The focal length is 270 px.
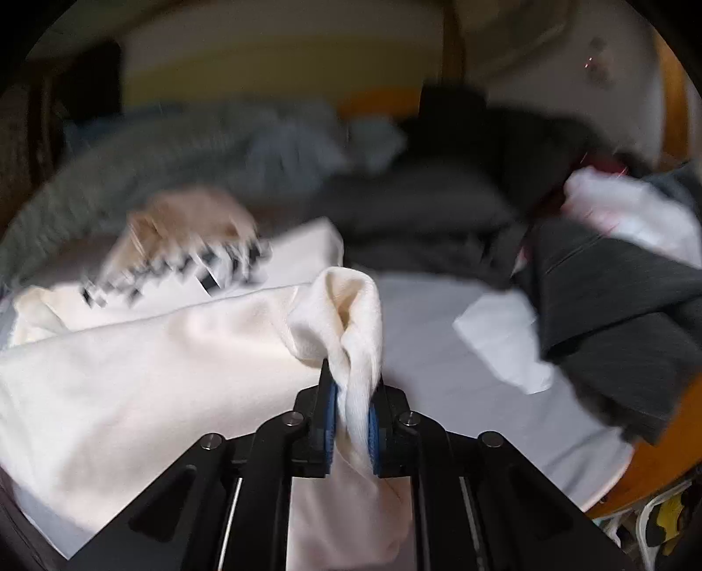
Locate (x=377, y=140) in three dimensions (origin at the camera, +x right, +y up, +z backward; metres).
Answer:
(0.083, 0.477, -0.728)

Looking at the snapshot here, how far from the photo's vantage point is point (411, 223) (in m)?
0.29

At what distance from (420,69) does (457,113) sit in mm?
707

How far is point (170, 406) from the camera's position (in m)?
0.12

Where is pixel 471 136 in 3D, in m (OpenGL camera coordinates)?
(0.264, 0.348, -0.470)

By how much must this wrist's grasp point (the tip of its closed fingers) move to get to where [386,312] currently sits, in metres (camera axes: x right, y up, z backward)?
(0.035, 0.022, -0.136)

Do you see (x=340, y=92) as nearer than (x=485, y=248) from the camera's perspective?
No

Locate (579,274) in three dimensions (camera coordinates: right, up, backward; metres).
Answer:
(0.190, 0.018, -0.164)

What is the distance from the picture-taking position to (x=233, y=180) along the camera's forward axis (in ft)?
1.75

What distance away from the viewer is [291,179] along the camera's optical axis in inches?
23.11

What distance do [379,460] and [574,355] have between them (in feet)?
0.67

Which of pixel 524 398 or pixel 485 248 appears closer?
pixel 524 398

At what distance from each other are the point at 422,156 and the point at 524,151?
0.23m

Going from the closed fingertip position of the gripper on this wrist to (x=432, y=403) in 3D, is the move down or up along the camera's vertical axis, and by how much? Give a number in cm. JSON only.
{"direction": "down", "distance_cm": 4.3}

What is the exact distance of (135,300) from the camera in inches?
9.75

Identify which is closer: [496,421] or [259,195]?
[496,421]

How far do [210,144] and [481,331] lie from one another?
0.81 m

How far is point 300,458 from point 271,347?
9.1cm

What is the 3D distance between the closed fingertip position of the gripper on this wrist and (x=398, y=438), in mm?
59

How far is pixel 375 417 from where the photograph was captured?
0.261 ft

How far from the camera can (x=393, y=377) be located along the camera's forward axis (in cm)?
20.6

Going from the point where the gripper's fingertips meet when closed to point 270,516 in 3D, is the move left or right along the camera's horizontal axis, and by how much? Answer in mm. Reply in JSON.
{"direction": "left", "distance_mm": 17}

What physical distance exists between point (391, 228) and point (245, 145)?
623 millimetres

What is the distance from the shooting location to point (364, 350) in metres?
0.10

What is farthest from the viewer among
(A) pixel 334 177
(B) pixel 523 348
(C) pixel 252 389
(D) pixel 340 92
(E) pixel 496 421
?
(D) pixel 340 92

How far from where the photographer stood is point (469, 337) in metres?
0.23

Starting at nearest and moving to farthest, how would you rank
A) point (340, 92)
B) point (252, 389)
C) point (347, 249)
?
1. point (252, 389)
2. point (347, 249)
3. point (340, 92)
